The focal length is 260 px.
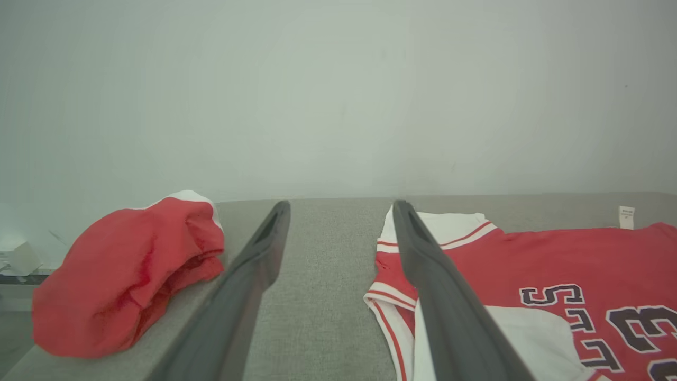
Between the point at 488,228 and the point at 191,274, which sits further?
the point at 488,228

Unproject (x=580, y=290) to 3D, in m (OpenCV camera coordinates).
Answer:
(0.248, 0.108, 0.250)

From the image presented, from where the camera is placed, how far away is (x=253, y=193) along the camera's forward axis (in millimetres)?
615

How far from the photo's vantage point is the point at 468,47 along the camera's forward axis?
1.666 feet

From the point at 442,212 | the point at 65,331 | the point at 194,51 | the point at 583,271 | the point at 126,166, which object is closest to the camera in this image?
the point at 65,331

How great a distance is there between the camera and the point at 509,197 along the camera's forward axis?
46.8 cm

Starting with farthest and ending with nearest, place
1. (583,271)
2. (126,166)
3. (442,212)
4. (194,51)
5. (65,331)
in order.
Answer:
(126,166)
(194,51)
(442,212)
(583,271)
(65,331)

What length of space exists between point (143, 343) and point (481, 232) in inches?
14.99

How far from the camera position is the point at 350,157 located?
23.20 inches

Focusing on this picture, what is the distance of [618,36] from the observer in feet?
1.652

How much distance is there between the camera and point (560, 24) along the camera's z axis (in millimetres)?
494

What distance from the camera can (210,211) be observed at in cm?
29.3

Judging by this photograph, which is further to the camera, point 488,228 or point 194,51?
point 194,51

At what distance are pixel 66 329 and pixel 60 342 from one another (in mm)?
12

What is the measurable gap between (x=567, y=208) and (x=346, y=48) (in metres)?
0.485

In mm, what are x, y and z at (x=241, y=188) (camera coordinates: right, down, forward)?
(-222, 10, 609)

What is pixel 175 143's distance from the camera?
1.847 ft

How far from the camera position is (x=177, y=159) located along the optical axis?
0.577 m

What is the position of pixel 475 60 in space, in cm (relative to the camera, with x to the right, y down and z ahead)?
(28.3, -25.2, 51.7)

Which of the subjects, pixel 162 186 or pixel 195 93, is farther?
pixel 162 186

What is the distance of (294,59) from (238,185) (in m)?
0.306

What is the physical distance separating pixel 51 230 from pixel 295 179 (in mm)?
668

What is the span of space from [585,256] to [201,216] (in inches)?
17.52
